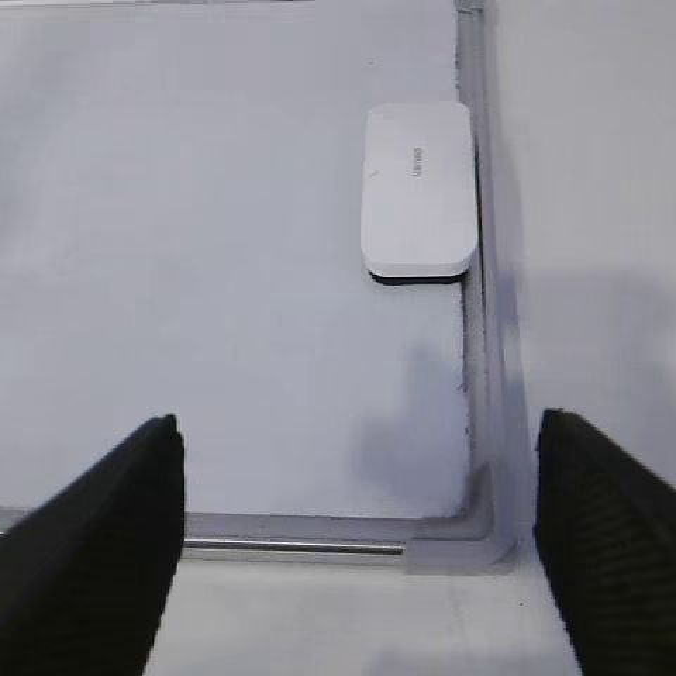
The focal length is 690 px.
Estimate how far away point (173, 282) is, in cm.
38.9
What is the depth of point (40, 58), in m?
0.525
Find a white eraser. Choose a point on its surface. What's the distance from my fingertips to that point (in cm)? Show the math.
Where the fingertips would meet: at (357, 457), depth ≈ 12.1 cm
White eraser: at (418, 210), depth ≈ 36.5 cm
Ahead = object depth - fingertip depth = 36.5 - 12.1 = 24.4 cm
Right of the fingertips ≈ 3.0 cm
Down from the fingertips ≈ -7.9 cm
Straight-line distance = √(ahead² + right² + down²) = √(24.4² + 3.0² + (-7.9)²) = 25.8 cm
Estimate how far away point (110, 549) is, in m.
0.088
